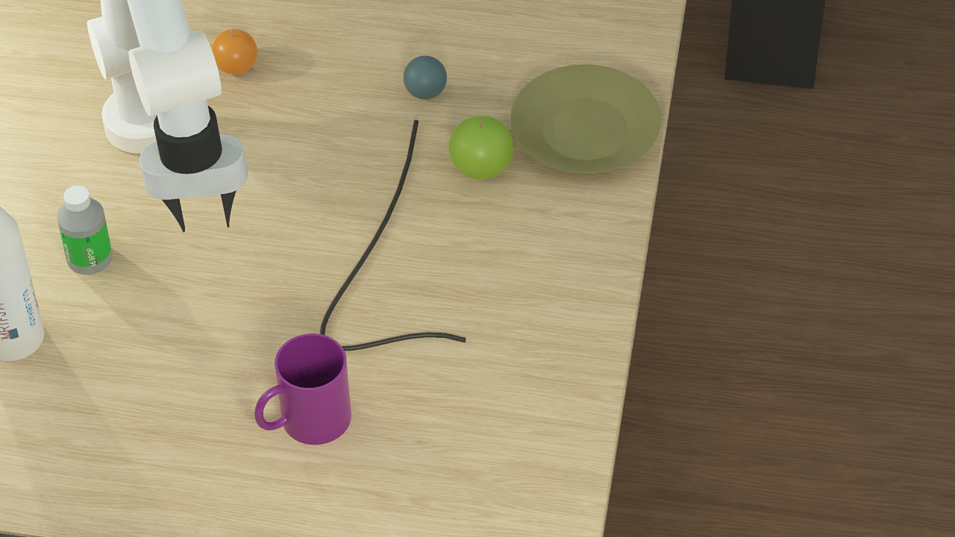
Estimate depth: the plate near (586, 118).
around 3.04 metres
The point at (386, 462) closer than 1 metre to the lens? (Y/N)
N
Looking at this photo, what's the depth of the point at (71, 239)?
around 2.84 metres
